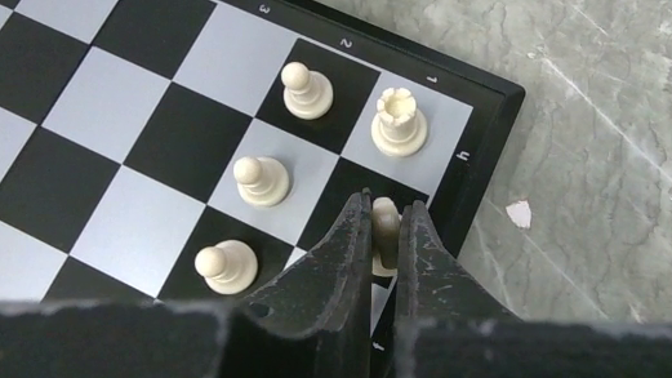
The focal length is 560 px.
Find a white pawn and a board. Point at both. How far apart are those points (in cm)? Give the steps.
White pawn: at (310, 90), depth ≈ 17.2 cm
Board: at (81, 52), depth ≈ 18.9 cm
Offset across the image ≈ 8.3 cm
Depth offset = 18.9 - 17.2 = 1.7 cm
Distance = √(offset across the image² + depth offset²) = √(8.3² + 1.7²) = 8.5 cm
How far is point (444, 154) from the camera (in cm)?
18.0
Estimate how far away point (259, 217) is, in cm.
17.4
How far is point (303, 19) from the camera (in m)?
0.19
